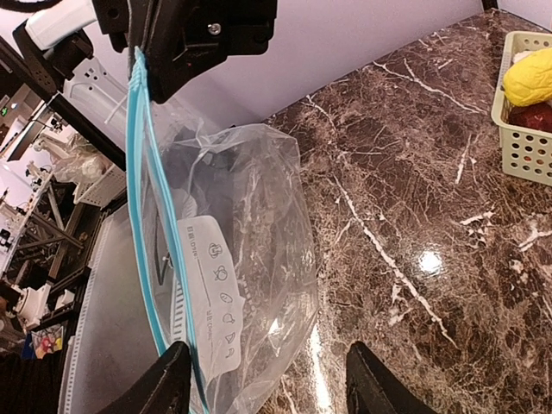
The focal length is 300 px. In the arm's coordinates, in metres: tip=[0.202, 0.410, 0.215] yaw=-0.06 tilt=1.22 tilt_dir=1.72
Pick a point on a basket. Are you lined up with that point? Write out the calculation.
Basket: at (523, 157)
Where the gripper would land if it went straight down: (383, 388)
Offset right in the picture ≈ 0.212 m
Offset up in the picture ≈ 0.163 m
Picture right, in the arm's axes = (cos(yaw), sin(yaw)) = (cos(-0.06), sin(-0.06)) = (0.998, -0.060)
Picture up, in the arm's axes = (-sin(yaw), cos(yaw)) = (0.060, 0.998)
Move = offset right × picture right + offset up × picture up = 0.212 × (0.998, -0.060) + 0.163 × (0.060, 0.998) = (0.221, 0.150) m
Target = tip + move = (0.202, 0.410) + (0.221, 0.150) = (0.423, 0.560) m
Length of the move = √(0.221² + 0.150²) = 0.267 m
Lined up (within 0.02 m)? 0.267 ≥ 0.02, so no
